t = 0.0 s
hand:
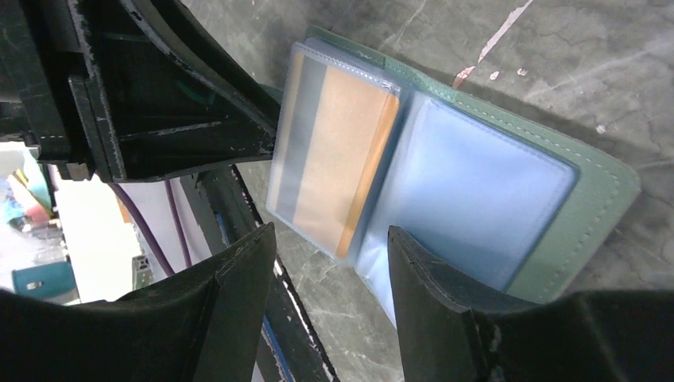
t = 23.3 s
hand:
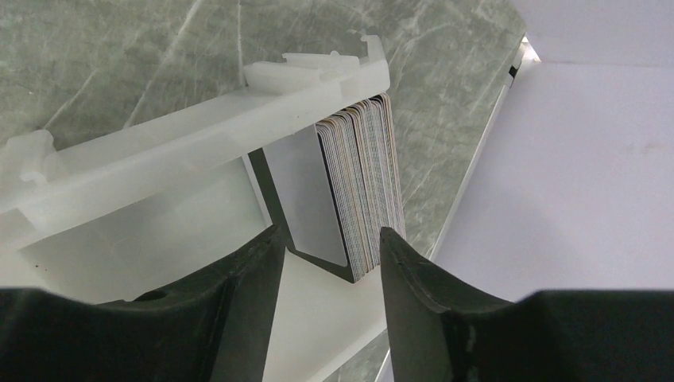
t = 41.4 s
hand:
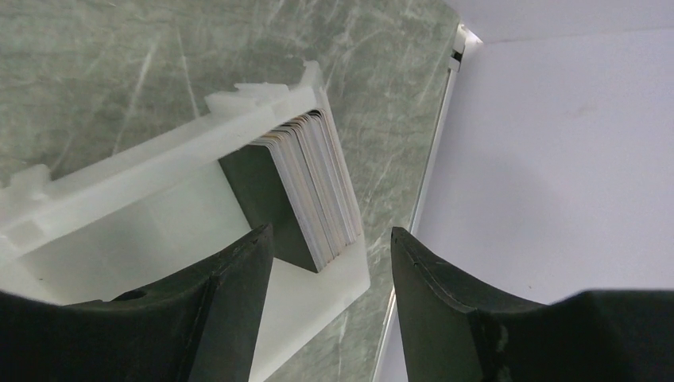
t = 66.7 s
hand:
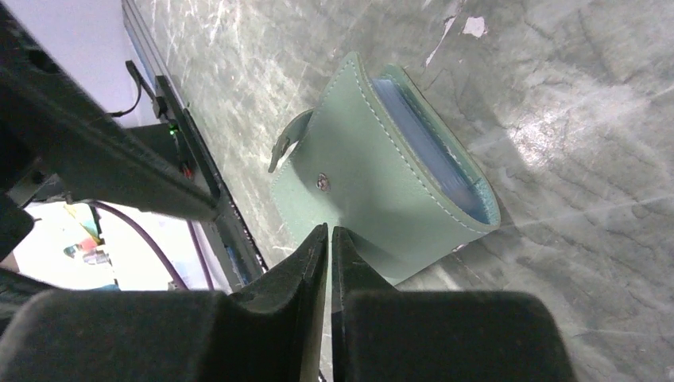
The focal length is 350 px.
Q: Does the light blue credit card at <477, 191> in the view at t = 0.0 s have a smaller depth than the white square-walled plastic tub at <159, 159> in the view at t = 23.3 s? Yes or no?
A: No.
